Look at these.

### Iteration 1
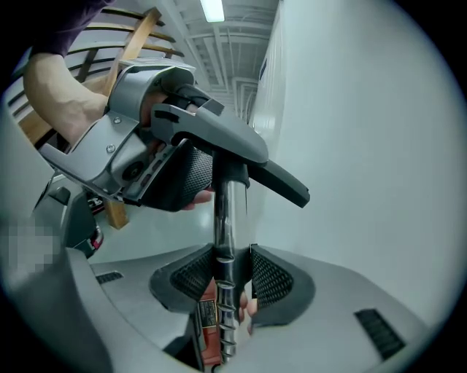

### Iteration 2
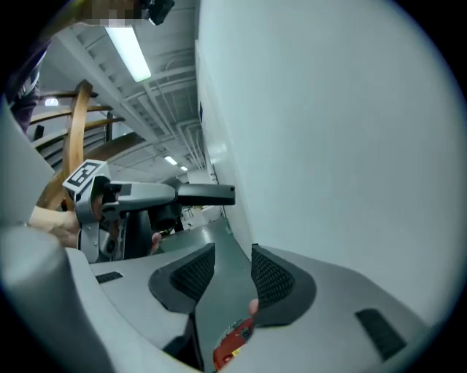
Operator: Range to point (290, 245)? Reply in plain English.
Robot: The distance between the lens and point (290, 245) is 0.296 m.
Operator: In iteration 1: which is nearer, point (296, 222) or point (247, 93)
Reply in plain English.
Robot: Comparing how far point (296, 222) and point (247, 93) are from the camera, the nearer is point (296, 222).
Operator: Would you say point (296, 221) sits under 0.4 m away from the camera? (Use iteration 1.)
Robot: Yep.
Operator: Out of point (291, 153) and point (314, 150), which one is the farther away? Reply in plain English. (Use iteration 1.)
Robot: For point (291, 153) versus point (314, 150), the deeper object is point (291, 153).
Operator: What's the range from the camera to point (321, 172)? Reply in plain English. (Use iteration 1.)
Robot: Judging by eye, point (321, 172) is 0.188 m from the camera.
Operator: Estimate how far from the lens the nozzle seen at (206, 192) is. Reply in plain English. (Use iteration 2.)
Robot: The nozzle seen at (206, 192) has a depth from the camera of 0.177 m.
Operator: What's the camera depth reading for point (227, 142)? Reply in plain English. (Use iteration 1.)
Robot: Judging by eye, point (227, 142) is 0.101 m from the camera.
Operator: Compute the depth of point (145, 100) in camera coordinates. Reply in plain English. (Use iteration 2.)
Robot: The z-distance from the camera to point (145, 100) is 1.063 m.
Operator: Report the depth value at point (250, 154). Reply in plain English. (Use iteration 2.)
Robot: Relative to the camera, point (250, 154) sits at a depth of 0.397 m.
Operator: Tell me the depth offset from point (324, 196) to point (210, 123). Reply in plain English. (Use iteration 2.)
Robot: How much farther point (210, 123) is than point (324, 196) from the camera: 0.766 m.
